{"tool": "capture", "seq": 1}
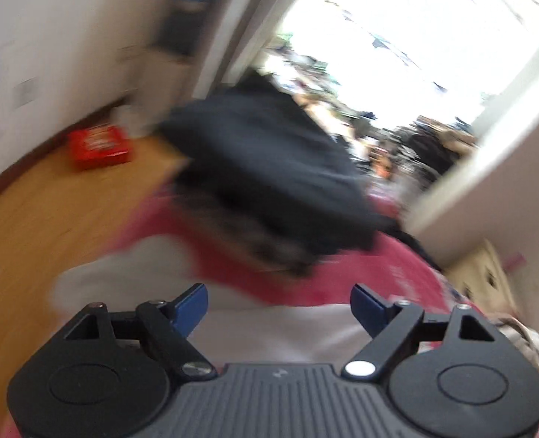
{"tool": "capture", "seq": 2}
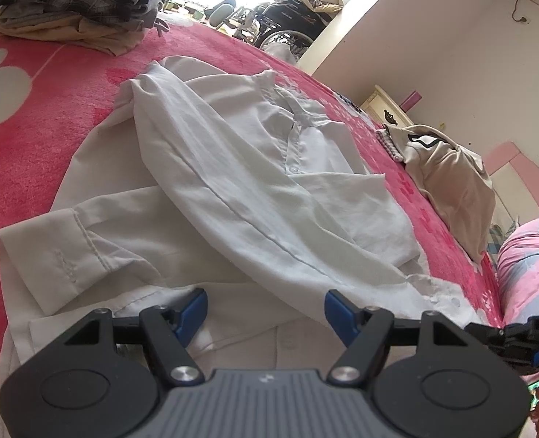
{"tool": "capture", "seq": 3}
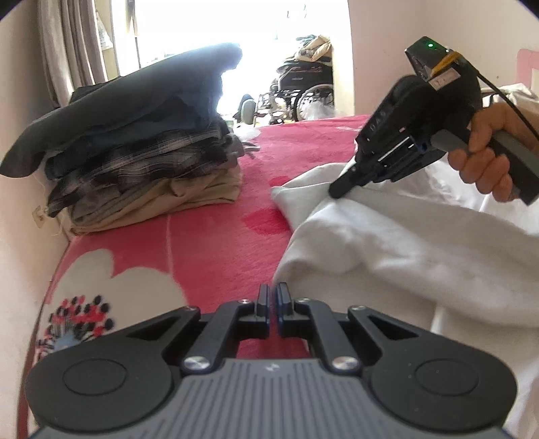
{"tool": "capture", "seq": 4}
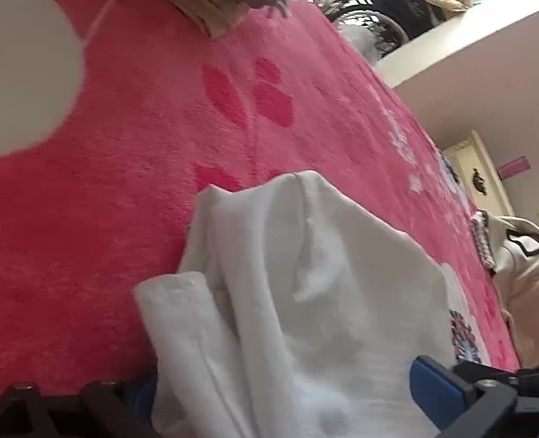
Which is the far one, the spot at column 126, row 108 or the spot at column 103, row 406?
The spot at column 126, row 108

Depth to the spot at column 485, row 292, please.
Approximately 654 millimetres

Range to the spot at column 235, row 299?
Approximately 127 millimetres

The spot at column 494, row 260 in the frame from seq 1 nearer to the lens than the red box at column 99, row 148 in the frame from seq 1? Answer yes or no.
No

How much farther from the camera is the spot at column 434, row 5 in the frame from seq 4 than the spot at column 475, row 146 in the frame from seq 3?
1533 millimetres

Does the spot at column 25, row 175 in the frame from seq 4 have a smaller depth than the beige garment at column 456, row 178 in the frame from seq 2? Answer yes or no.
Yes

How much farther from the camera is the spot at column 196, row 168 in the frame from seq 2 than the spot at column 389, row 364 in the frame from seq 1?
101 millimetres

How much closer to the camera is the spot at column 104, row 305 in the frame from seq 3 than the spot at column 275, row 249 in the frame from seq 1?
188 millimetres

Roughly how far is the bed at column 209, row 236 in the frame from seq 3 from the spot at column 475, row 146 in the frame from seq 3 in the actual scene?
Approximately 254 millimetres

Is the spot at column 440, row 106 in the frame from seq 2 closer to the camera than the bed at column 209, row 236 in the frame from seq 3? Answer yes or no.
No

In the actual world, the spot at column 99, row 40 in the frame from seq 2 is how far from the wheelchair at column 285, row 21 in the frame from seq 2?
Approximately 1916 millimetres

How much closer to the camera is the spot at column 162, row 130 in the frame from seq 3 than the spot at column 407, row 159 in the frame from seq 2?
482 millimetres

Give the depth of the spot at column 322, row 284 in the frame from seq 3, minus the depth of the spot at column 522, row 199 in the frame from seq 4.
-1605 millimetres

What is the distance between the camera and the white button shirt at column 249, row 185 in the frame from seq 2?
Approximately 185 millimetres

